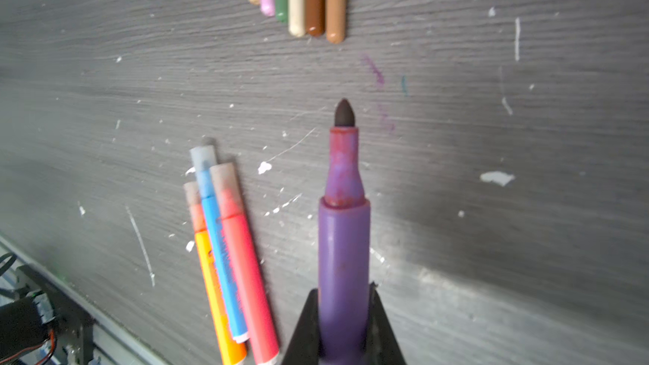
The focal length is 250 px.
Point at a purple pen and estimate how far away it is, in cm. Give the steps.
Location: (344, 207)
Edges: (318, 239), (369, 239)
Span in the image = 369 - 318 = 51 px
Real span ~ 1.4 cm
Distance = focal length * real span / span in the image = 250 * 1.4 / 51 = 6.9 cm
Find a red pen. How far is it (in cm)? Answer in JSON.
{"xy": [239, 245], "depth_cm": 17.0}
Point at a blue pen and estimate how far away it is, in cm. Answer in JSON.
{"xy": [202, 153], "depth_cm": 18.1}
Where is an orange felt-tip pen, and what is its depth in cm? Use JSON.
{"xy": [232, 349], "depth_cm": 18.1}
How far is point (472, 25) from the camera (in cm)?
11.5
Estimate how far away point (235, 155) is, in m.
0.18
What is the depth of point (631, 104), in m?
0.10
